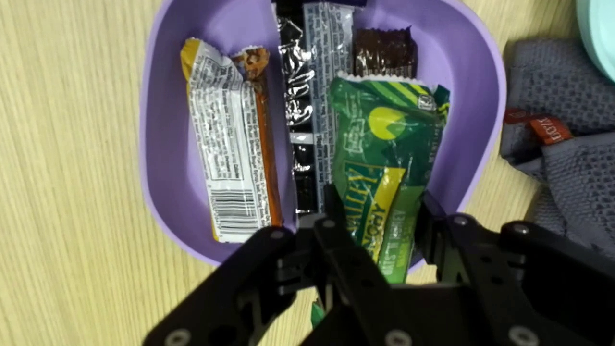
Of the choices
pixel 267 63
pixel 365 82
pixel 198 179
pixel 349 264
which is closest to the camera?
pixel 349 264

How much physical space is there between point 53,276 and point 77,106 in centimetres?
14.4

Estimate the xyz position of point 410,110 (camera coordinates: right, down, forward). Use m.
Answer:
(0.038, -0.022, 0.135)

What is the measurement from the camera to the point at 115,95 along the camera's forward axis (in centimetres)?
20.9

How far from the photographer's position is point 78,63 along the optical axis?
0.201 meters

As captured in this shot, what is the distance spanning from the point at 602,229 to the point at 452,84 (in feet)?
0.397

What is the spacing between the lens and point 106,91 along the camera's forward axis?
207mm

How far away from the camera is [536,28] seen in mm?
192

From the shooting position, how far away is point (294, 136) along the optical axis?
19.1 cm

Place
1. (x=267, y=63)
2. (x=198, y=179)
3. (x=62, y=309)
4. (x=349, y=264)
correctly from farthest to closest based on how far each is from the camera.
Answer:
1. (x=62, y=309)
2. (x=198, y=179)
3. (x=267, y=63)
4. (x=349, y=264)

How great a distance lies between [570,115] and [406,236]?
13.0 centimetres

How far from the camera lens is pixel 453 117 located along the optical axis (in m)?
0.209

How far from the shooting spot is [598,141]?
7.60 inches

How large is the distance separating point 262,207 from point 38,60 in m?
0.153

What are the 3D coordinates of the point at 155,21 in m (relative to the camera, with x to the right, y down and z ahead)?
(-0.072, -0.068, 0.162)

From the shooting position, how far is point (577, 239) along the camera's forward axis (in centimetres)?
23.3

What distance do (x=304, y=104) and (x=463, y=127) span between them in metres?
0.095

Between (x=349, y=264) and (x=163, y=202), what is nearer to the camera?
(x=349, y=264)

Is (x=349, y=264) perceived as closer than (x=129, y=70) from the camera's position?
Yes

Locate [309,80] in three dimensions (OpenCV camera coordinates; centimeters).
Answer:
(-0.1, -4.5, 17.7)

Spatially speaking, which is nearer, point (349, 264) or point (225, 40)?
point (349, 264)

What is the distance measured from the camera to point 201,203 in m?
0.235

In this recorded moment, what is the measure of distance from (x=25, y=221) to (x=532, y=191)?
0.349 meters
